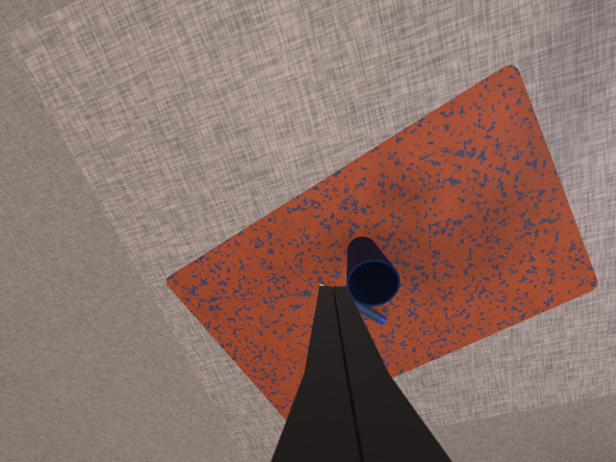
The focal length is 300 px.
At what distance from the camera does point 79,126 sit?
1.494ft

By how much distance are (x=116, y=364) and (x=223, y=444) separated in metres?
0.766

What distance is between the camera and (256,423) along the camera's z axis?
2.136 ft

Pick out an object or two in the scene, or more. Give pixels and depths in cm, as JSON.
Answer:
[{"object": "marker", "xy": [370, 313], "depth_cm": 52.6}, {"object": "cup", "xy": [370, 275], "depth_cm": 47.1}]

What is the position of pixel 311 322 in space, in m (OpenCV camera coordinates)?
(0.006, 0.173, 0.558)

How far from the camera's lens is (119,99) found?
1.445 ft

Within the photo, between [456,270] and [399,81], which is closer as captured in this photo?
[399,81]

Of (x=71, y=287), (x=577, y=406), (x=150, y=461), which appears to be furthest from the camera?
(x=150, y=461)

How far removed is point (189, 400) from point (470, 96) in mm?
1870

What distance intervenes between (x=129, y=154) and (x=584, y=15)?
2.175ft

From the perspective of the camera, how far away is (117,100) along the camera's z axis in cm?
44.1

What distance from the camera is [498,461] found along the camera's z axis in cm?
169.4

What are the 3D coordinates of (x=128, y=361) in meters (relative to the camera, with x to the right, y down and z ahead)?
(-0.938, 0.682, 1.553)

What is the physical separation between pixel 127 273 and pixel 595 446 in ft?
8.564

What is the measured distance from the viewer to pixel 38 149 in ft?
3.944

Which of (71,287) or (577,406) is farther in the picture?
(577,406)

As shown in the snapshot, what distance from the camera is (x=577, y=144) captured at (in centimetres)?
43.7

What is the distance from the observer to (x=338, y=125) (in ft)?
1.446
